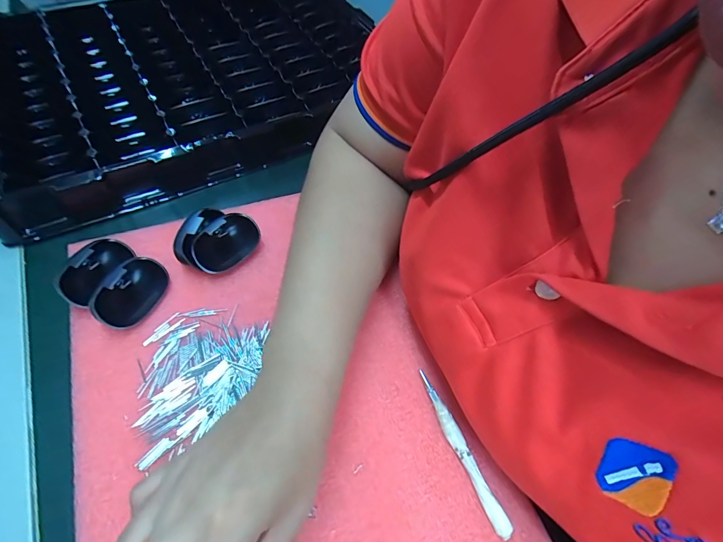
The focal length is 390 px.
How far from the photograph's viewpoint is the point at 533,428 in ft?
0.606

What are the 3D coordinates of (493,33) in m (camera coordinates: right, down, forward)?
(0.060, -0.108, 0.176)

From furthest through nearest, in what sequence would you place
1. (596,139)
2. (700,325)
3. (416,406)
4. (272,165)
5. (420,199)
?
(272,165)
(416,406)
(420,199)
(596,139)
(700,325)

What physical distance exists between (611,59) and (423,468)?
0.807ft

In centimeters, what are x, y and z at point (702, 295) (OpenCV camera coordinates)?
(12.5, 0.9, 14.2)

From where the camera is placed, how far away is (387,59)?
252mm

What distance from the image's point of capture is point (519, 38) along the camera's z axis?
6.69 inches

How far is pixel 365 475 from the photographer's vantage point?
0.253m

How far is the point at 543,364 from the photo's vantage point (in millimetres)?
186

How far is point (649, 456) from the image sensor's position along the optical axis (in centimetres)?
15.0

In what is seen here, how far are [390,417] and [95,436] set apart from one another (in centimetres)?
19.5

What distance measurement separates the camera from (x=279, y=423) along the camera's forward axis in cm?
20.9

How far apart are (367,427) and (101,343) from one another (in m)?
0.206

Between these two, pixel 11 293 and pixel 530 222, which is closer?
pixel 530 222

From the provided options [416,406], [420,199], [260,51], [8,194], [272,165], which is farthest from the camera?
[260,51]

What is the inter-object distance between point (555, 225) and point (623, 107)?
5.5 cm

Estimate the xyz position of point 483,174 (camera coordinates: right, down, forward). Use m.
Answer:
(0.061, -0.048, 0.194)

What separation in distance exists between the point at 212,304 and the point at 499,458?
0.232m

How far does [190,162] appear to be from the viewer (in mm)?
370

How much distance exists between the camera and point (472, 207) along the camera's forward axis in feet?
0.677

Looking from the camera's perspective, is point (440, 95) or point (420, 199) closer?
point (440, 95)

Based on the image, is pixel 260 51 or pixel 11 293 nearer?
pixel 11 293

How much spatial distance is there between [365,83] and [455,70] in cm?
9.9
